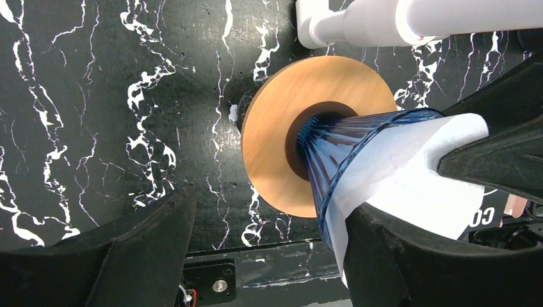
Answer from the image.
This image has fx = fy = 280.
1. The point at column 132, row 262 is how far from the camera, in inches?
3.1 in
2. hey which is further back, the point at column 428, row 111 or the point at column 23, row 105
the point at column 23, row 105
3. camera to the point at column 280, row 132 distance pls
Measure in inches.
7.4 in
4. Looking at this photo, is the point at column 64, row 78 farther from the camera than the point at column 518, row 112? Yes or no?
yes
